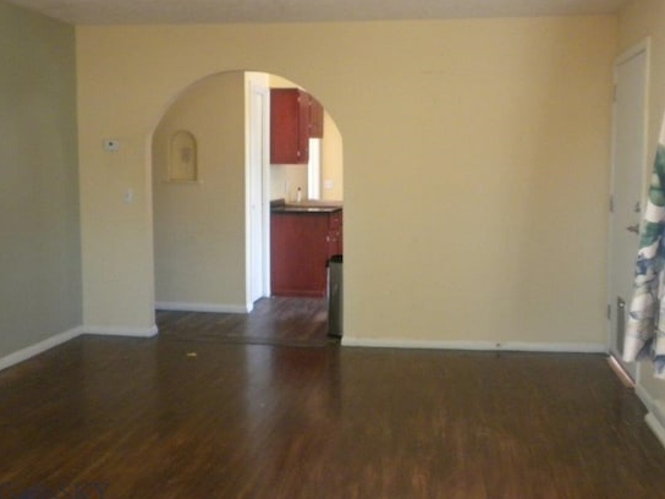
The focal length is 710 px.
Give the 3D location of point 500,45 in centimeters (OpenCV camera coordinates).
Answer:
(122, -148, 508)

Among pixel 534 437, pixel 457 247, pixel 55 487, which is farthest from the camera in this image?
pixel 457 247

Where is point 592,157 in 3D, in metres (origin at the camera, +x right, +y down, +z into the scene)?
(1.88, -0.67, 5.06)

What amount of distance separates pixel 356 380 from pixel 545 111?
236 centimetres

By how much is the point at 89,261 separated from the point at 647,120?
13.9ft

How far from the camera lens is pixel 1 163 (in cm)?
475

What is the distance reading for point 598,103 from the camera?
16.5 ft

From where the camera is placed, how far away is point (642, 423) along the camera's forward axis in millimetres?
3820

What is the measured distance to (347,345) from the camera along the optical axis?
5.45 metres

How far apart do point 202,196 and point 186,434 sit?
3.36 metres

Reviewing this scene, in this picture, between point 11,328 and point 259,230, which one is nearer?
point 11,328

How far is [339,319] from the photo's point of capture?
225 inches

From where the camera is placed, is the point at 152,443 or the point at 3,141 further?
the point at 3,141

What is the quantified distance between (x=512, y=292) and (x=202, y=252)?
2.99 meters

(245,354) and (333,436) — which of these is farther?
(245,354)

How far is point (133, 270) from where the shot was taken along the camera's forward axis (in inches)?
226

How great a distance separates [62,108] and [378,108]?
240 centimetres

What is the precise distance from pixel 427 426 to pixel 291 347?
1.84 meters

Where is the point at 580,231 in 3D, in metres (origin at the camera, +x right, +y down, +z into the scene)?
(1.81, -0.13, 5.12)

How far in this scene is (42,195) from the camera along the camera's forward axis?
521 centimetres

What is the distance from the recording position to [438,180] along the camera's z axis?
17.2 feet

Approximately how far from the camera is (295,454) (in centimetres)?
346

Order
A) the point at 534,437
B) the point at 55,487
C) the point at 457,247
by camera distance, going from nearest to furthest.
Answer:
1. the point at 55,487
2. the point at 534,437
3. the point at 457,247
